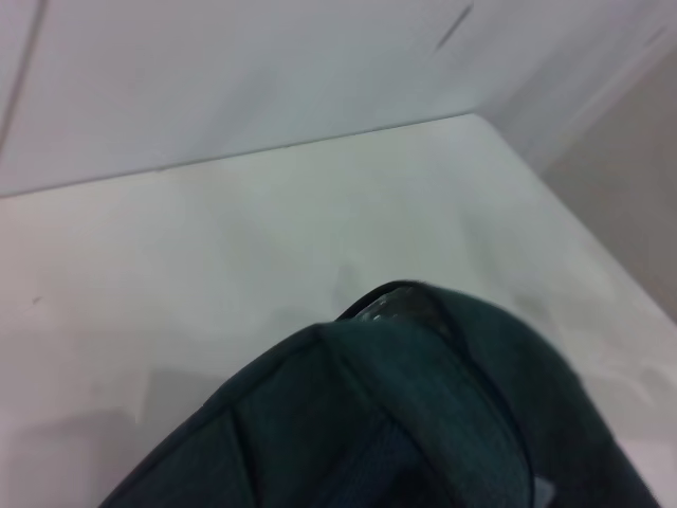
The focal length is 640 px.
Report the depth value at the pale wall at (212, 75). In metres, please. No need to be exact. 0.39 m
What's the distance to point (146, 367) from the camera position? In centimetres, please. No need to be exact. 35 cm
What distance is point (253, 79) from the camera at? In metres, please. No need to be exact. 0.42 m
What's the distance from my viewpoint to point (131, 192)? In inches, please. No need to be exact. 17 in
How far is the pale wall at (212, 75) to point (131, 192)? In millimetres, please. 94 mm
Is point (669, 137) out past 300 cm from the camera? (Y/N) N
